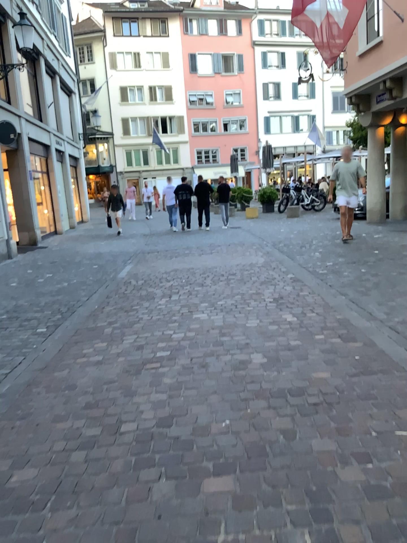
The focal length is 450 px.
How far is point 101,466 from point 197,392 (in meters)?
0.82

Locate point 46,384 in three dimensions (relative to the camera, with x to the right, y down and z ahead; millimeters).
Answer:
(-1103, 837, 3195)

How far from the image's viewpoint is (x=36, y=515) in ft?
5.90

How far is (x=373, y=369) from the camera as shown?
2.94m

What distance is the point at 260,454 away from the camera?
2.08 m

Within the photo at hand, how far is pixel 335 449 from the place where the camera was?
2062 millimetres

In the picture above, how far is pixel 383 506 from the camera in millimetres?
1688

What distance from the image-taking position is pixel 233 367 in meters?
3.12

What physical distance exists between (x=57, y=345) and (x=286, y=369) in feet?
6.85

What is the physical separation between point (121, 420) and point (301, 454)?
3.35ft

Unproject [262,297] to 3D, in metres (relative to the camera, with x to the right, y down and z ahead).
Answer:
(0.66, 0.34, 4.92)

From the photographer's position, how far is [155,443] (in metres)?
2.25

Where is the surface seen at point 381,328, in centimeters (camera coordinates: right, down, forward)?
(149, 53, 376)

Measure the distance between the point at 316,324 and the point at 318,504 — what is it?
7.53ft

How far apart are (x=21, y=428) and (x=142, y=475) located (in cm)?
97

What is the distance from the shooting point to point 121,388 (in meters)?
2.96

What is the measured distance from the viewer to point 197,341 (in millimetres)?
3697
